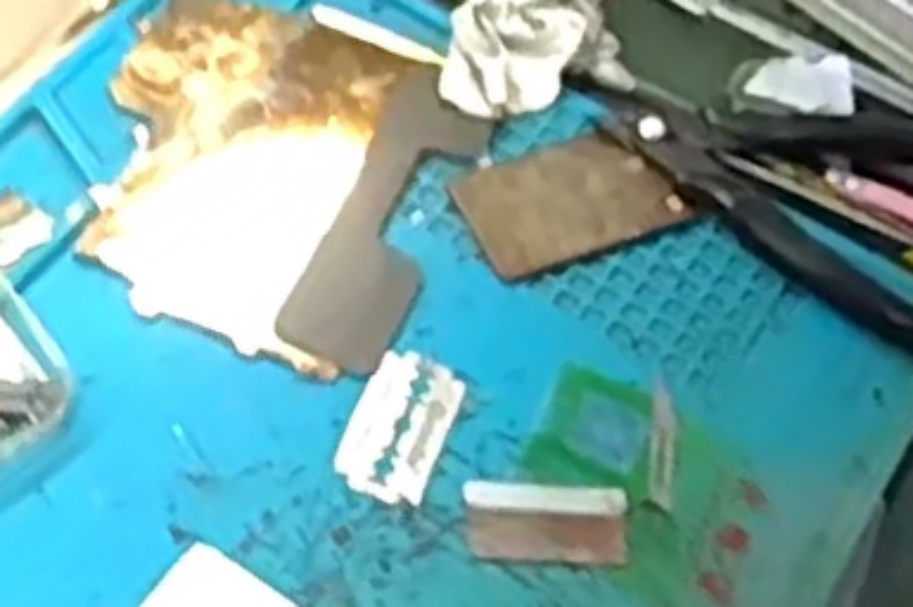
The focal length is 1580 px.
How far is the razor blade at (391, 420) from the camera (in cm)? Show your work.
Edges: (429, 359), (368, 498)
Real size ≈ 3.8 cm
Apparent size = √((429 − 368)² + (498 − 359)²) = 152 px
Depth = focal length × real size ÷ apparent size = 1580 × 3.8 ÷ 152 = 39.5 cm
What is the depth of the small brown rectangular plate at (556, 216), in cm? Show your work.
Edges: (471, 236), (658, 170)
Real size ≈ 5.6 cm
Apparent size = √((658 − 471)² + (236 − 170)²) = 198 px
Depth = focal length × real size ÷ apparent size = 1580 × 5.6 ÷ 198 = 44.7 cm
